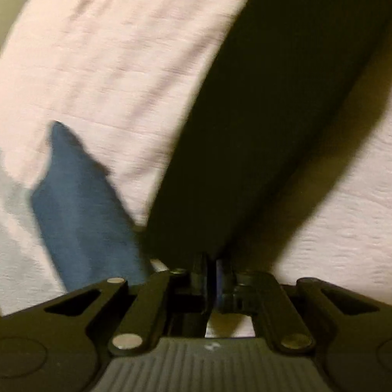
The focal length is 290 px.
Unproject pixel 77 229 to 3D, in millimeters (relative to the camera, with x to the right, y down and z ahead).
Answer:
(-135, 38, 304)

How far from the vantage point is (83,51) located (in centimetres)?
35.7

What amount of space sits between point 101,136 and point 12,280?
36.9 centimetres

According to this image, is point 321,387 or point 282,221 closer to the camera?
point 321,387

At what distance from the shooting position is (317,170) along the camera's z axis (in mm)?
169

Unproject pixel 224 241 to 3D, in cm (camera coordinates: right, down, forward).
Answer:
(1.9, 2.9, 18.2)

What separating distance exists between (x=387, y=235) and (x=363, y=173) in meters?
0.04

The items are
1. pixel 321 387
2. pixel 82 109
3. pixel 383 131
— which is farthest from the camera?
pixel 82 109

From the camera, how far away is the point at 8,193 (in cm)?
46.4

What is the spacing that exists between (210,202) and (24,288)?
42.0cm

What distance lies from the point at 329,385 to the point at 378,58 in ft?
0.61

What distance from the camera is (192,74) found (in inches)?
9.96

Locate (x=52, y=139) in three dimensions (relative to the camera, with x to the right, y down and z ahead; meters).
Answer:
(-0.202, -0.079, 0.358)

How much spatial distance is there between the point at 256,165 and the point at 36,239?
36.7 cm

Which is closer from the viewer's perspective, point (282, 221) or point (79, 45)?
point (282, 221)

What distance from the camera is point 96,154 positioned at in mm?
317

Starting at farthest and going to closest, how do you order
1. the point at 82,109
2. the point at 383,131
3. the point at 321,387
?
the point at 82,109 > the point at 383,131 > the point at 321,387

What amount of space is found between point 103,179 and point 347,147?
0.24 m

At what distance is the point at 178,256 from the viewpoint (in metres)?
0.20

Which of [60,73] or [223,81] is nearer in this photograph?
[223,81]

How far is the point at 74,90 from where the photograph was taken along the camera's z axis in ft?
1.16

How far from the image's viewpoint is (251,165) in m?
0.17

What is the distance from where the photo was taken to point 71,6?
1.343 feet
